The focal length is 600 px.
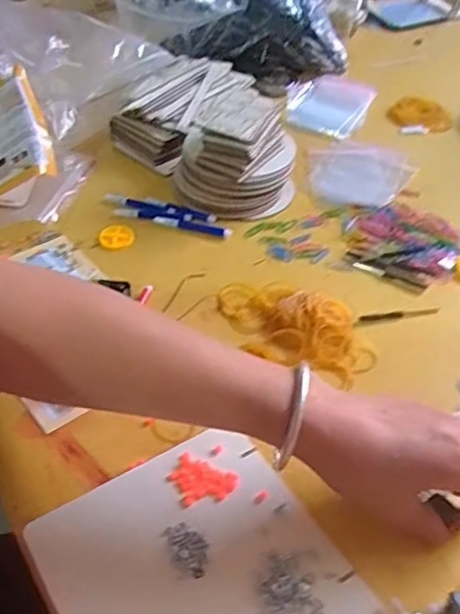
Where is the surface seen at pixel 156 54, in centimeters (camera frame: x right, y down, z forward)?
(-9.7, -31.9, 77.8)

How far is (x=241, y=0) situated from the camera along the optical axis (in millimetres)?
880

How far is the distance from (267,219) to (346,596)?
15.78 inches

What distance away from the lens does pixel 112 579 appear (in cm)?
37.8

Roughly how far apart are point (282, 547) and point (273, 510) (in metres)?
0.03

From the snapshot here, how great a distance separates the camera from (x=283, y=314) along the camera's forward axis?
54.8cm

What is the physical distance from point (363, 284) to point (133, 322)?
1.065 feet

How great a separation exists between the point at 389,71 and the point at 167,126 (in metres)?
0.43

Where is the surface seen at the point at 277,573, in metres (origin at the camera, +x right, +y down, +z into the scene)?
(0.030, 0.174, 0.383)

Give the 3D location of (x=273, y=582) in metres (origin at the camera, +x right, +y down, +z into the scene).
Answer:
(0.027, 0.178, 0.378)

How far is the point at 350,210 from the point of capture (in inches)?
26.85

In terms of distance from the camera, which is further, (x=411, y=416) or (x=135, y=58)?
(x=135, y=58)

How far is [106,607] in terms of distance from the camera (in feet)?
1.20

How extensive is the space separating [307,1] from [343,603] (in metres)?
0.78

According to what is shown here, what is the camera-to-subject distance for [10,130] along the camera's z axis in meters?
0.67

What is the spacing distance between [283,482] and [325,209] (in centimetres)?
34.6

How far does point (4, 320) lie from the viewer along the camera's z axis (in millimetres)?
312

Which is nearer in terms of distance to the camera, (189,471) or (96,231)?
(189,471)

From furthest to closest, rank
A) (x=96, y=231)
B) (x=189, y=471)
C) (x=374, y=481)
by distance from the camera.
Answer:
(x=96, y=231) → (x=189, y=471) → (x=374, y=481)

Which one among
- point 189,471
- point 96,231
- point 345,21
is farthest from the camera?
point 345,21

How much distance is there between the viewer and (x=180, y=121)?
28.49 inches

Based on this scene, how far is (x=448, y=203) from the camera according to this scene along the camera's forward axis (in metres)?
0.71
